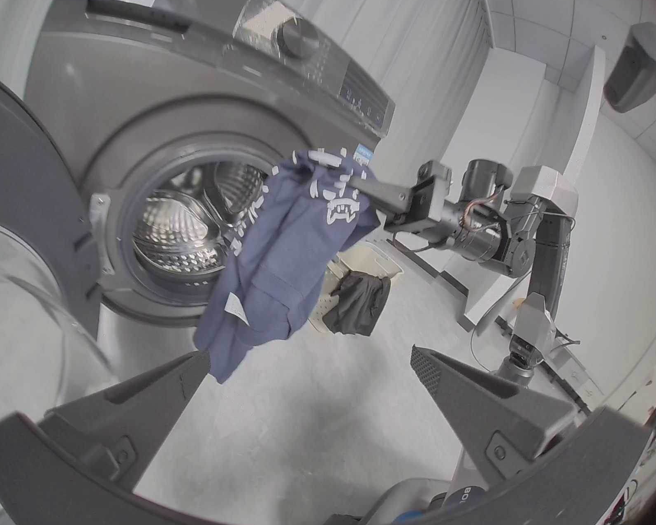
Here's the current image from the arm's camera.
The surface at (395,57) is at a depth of 876 mm.
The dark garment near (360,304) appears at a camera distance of 768 mm.
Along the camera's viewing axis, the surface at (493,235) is 237 mm out.
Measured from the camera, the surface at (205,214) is 581 mm away.
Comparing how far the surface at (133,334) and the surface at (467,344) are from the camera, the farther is the surface at (467,344).
